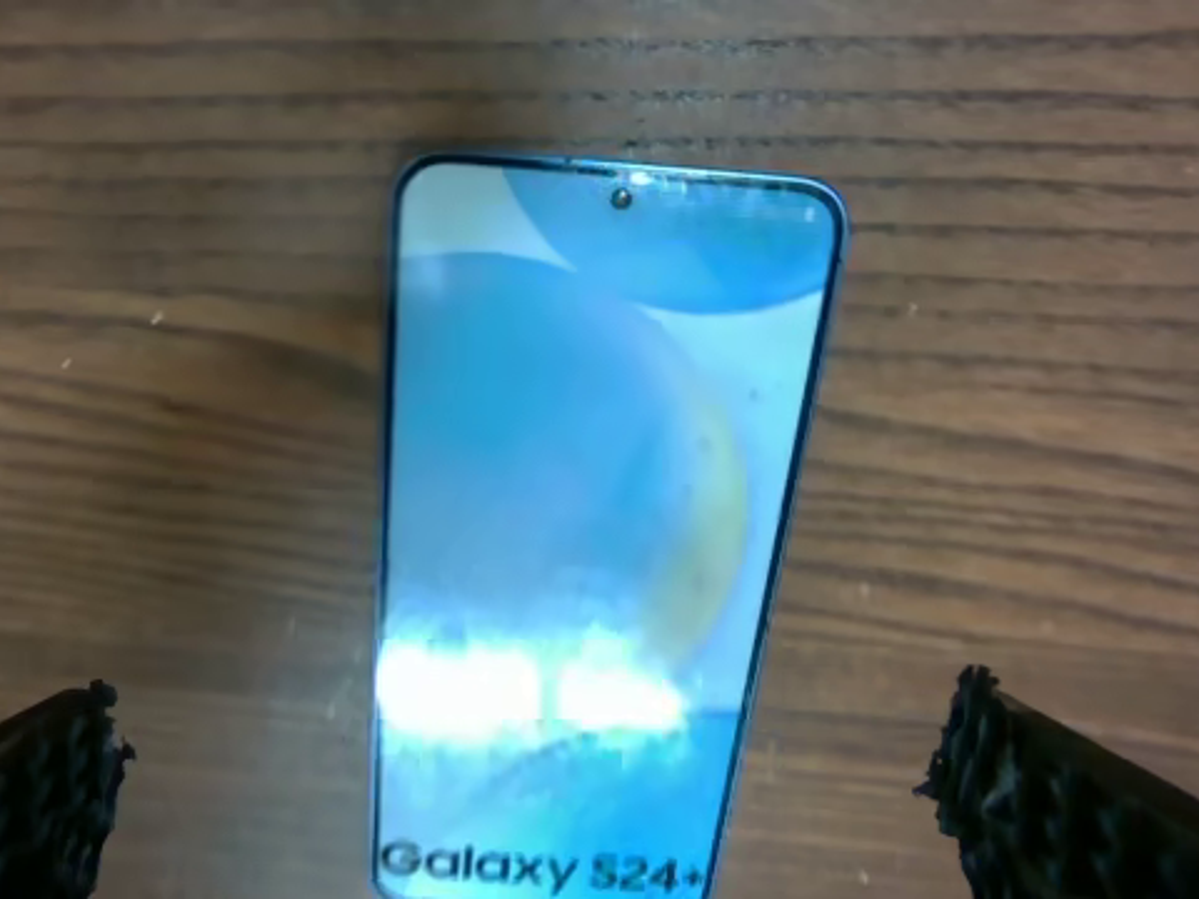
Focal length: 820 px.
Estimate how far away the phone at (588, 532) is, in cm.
15.1
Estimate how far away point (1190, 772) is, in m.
0.18
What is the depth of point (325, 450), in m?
0.15
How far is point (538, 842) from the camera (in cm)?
17.3
